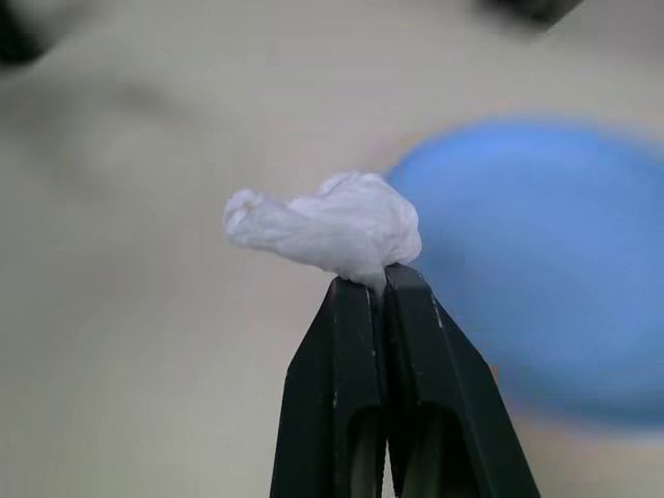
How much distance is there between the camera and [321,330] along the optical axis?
7.2cm

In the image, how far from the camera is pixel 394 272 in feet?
0.265

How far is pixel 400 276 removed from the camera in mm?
78

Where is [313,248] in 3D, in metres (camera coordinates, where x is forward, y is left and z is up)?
(0.084, 0.003, 0.000)

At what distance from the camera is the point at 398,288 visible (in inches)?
2.91

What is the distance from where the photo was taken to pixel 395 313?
0.236 ft

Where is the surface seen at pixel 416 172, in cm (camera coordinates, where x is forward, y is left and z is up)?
(26.2, -5.6, 4.7)

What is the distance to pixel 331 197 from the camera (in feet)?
0.333

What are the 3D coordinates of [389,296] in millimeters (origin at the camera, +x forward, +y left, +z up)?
(76, -11, -9)

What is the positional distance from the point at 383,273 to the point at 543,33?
1.373ft

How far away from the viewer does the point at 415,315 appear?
0.228 ft

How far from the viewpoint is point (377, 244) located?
0.088 metres

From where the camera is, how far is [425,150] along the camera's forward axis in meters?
0.268
